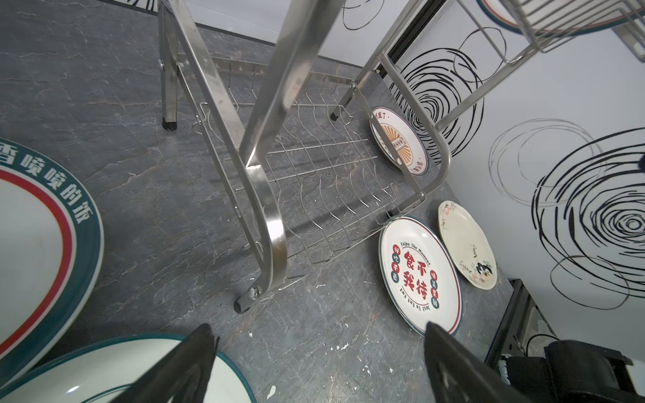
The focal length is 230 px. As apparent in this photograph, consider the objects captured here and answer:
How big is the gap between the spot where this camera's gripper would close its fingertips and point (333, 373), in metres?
0.214

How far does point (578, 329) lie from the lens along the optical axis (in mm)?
553

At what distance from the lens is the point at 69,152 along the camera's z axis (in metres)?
0.221

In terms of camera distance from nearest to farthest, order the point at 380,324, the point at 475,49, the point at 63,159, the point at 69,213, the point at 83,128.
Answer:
the point at 69,213
the point at 63,159
the point at 83,128
the point at 380,324
the point at 475,49

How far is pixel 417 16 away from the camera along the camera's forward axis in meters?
0.664

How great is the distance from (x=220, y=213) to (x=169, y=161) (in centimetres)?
8.3

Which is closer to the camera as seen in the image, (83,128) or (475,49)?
(83,128)

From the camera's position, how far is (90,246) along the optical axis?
0.184 m

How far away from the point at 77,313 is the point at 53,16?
1.107 feet

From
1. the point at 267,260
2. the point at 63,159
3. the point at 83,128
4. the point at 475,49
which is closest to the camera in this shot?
the point at 267,260

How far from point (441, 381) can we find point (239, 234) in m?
0.241

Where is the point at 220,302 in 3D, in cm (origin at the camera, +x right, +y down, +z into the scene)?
(-10.3, 9.5, 23.3)

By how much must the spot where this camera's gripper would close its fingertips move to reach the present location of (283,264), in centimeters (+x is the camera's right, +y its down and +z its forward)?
(-2.4, -1.4, 5.3)

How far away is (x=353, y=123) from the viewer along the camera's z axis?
522mm

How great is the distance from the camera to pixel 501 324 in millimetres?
482

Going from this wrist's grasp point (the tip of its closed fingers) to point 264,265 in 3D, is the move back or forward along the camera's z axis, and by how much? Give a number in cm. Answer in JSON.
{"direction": "forward", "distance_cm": 5.5}

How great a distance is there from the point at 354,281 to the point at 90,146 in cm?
34.6

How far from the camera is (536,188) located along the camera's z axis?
1.840ft

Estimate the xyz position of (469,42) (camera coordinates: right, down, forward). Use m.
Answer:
(0.404, -0.411, 0.608)

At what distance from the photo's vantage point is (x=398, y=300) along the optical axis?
0.353 metres

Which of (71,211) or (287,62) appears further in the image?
(71,211)

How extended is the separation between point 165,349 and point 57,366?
0.196ft

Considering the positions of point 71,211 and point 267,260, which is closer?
point 267,260

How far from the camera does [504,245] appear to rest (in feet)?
2.066

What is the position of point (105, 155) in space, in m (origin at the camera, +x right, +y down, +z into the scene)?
(-0.226, -0.048, 0.236)

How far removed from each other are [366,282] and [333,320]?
0.264 ft

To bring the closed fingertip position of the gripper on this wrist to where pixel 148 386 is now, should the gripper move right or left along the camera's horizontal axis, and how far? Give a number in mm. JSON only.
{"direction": "left", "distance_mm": 46}
